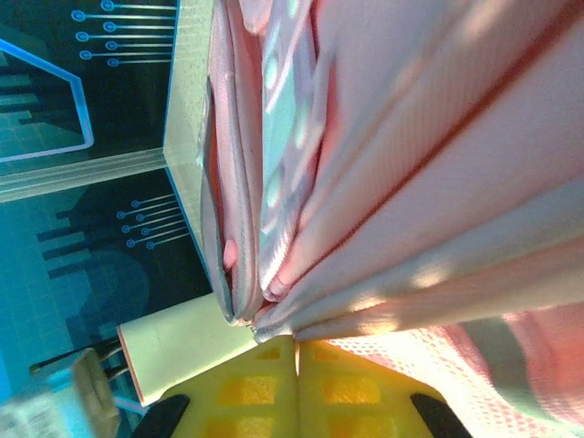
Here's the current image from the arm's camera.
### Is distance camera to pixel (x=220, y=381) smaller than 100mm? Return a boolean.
true

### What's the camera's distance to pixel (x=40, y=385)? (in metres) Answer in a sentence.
From the viewpoint of this photo, pixel (x=40, y=385) is 0.149m away.

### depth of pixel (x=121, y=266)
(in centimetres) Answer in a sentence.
The range from the camera to pixel (x=121, y=266) is 79.7cm.

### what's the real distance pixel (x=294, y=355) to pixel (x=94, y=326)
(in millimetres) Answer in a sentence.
The distance from pixel (x=294, y=355) to pixel (x=94, y=326) is 808mm.

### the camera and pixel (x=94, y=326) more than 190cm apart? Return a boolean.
false

